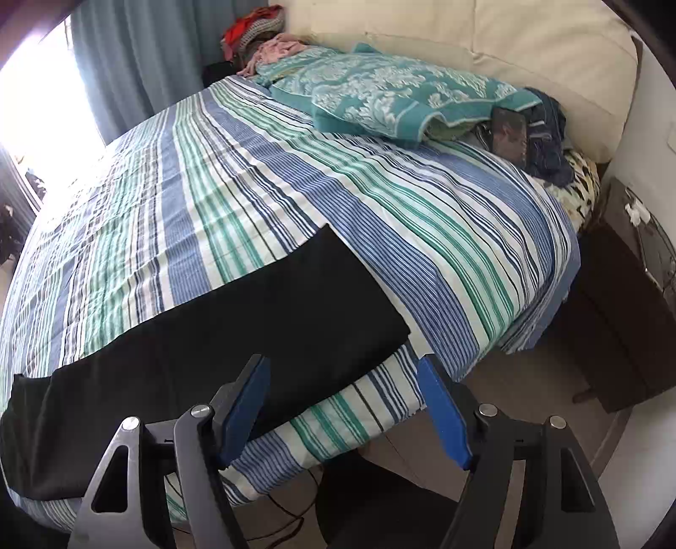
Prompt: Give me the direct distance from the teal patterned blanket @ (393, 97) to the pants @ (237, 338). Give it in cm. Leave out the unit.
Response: 41.0

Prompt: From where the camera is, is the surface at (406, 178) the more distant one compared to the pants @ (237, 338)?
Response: Yep.

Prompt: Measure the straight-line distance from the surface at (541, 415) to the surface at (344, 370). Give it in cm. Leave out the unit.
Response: 73.9

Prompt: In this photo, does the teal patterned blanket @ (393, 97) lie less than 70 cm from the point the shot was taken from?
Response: Yep.

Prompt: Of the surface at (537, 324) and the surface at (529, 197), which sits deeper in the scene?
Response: surface at (537, 324)

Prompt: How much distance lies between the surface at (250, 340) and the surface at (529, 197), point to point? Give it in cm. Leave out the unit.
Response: 38.5

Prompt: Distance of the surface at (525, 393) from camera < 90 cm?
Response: Yep.

